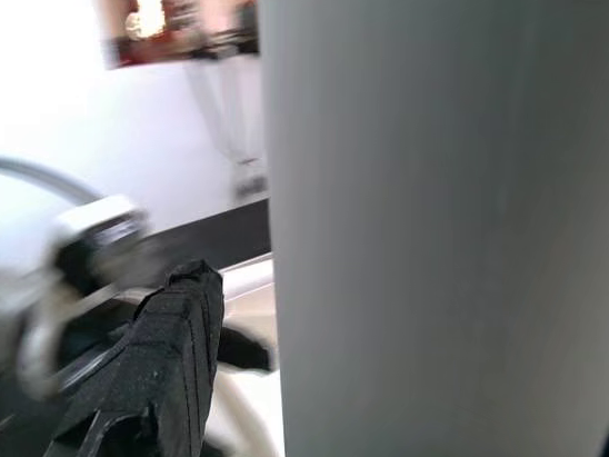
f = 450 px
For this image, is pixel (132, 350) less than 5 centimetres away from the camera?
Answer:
No.
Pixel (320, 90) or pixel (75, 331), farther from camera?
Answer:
Pixel (75, 331).
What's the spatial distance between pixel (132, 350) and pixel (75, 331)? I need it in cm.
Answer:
18.4 centimetres.
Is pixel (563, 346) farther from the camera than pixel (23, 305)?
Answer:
No.
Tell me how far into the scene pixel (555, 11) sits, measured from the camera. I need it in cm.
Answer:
4.0 centimetres.
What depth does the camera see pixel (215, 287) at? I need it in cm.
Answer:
9.7 centimetres.
